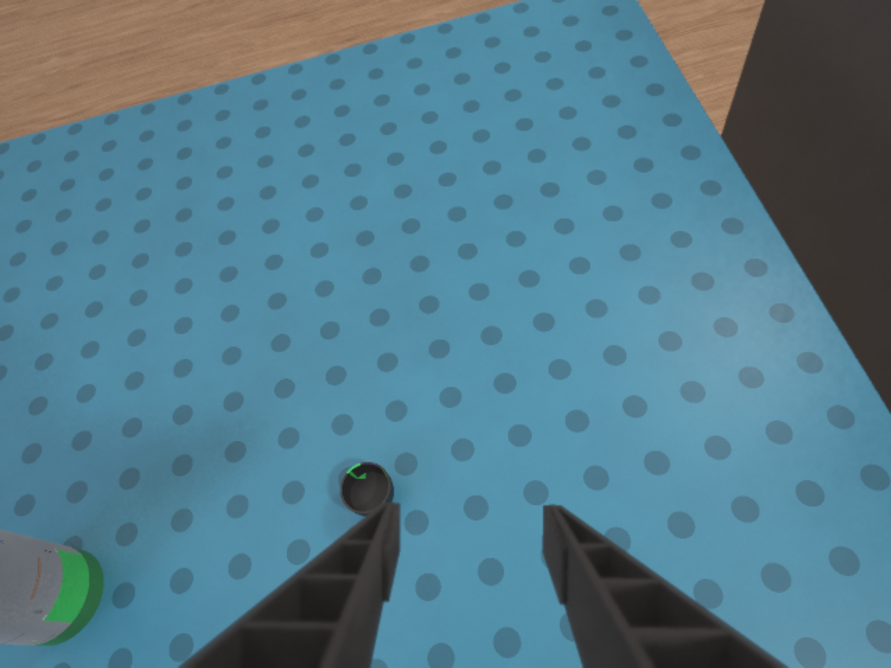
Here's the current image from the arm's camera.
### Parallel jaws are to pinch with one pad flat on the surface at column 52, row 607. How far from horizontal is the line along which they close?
roughly 0 degrees

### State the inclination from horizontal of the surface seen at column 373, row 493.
roughly 0 degrees

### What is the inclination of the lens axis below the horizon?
roughly 61 degrees

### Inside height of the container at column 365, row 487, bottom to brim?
roughly 0.015 m

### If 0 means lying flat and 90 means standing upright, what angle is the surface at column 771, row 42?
roughly 90 degrees

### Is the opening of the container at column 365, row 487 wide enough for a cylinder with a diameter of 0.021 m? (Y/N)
Y

